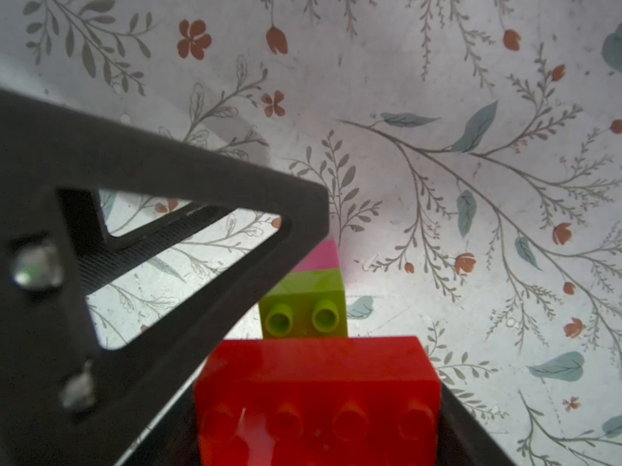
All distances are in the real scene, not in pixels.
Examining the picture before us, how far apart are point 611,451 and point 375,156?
0.784ft

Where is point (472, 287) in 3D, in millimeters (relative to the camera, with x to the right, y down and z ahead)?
(92, 28, 168)

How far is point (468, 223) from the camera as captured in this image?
15.9 cm

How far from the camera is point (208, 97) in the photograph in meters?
0.147

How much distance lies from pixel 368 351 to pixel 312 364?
0.053ft

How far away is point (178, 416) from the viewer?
2.98 inches

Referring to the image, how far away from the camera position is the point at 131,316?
17.6 centimetres

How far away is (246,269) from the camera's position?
72 millimetres

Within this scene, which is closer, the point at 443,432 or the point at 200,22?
the point at 443,432

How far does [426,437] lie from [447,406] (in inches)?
0.45

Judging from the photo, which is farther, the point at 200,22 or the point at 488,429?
the point at 488,429

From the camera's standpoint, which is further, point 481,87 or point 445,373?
point 445,373

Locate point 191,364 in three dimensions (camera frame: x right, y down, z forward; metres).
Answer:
(-0.025, 0.025, 0.063)

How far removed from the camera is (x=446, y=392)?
0.268 ft

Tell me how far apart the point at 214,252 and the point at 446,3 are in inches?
6.38

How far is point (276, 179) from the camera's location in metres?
0.072

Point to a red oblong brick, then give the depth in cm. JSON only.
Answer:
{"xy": [317, 370], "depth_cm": 7.5}

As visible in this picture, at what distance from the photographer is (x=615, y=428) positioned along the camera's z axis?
18.9cm
